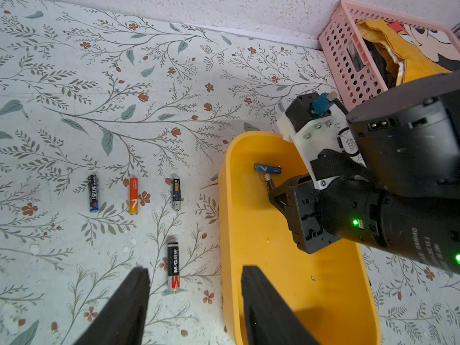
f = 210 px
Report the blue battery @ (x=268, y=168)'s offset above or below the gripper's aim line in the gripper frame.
7.3 cm down

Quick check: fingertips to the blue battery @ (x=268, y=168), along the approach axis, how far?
21.9 cm

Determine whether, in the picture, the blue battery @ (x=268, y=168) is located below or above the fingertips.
above

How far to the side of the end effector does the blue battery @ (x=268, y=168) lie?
10.2 cm right

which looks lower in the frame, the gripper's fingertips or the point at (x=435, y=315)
the point at (x=435, y=315)

